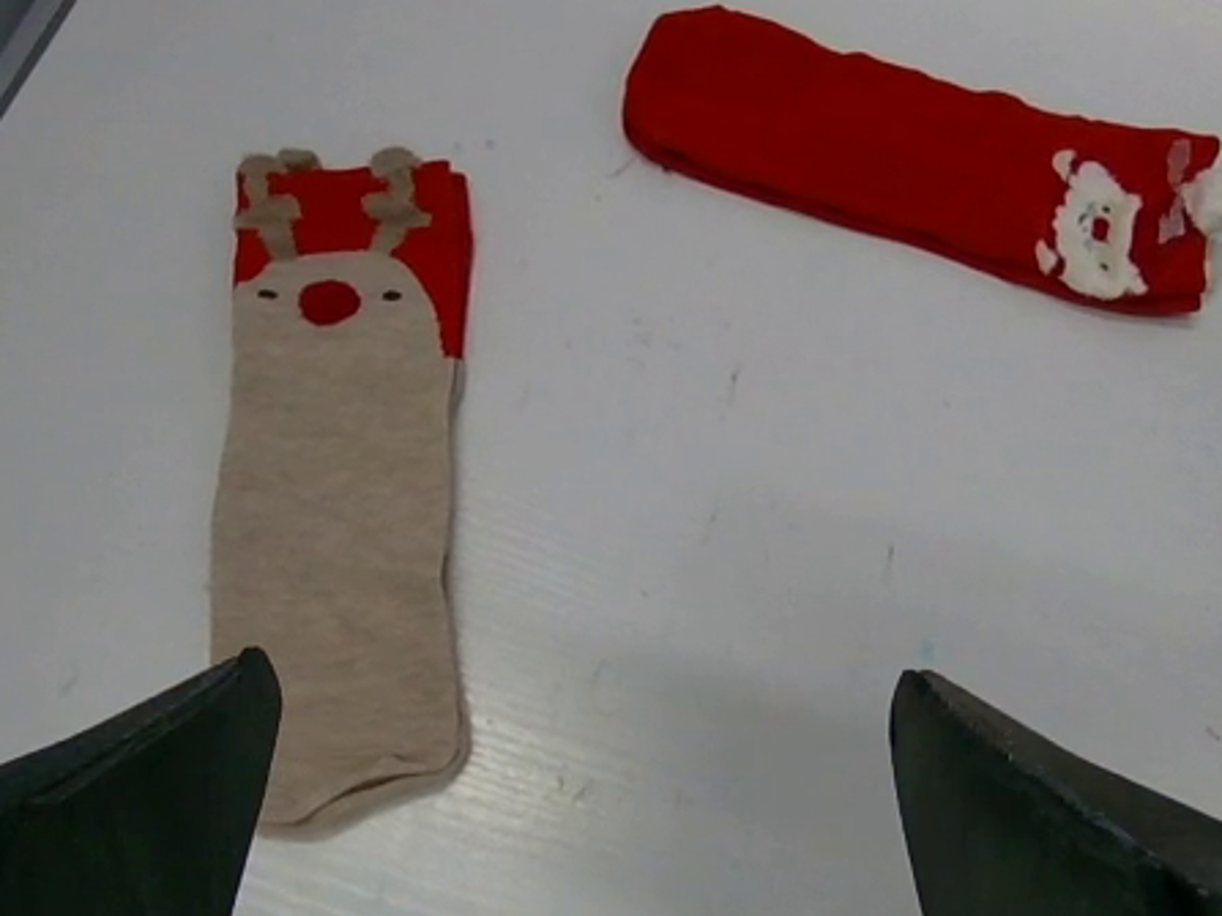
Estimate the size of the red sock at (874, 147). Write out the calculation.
Real size: about 23.5 cm
Edge pixels: (626, 82), (1208, 236)
Apparent size = sqrt((1208 - 626)^2 + (236 - 82)^2) = 602 px
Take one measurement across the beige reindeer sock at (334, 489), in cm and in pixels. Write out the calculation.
Real size: about 7.7 cm
Edge pixels: (220, 489), (449, 491)
Apparent size = sqrt((449 - 220)^2 + (491 - 489)^2) = 229 px
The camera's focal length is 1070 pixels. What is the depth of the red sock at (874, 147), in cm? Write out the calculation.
Depth = focal length * real size / apparent size = 1070 * 23.5 / 602 = 41.8 cm
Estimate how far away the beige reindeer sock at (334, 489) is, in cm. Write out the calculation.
Depth = focal length * real size / apparent size = 1070 * 7.7 / 229 = 36.0 cm
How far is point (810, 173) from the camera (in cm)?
41.8
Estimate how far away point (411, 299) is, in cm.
38.2
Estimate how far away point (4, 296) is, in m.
0.384
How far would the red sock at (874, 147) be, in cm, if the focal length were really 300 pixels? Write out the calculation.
Depth = focal length * real size / apparent size = 300 * 23.5 / 602 = 11.7 cm
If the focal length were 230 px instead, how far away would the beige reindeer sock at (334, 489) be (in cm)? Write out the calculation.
Depth = focal length * real size / apparent size = 230 * 7.7 / 229 = 7.7 cm
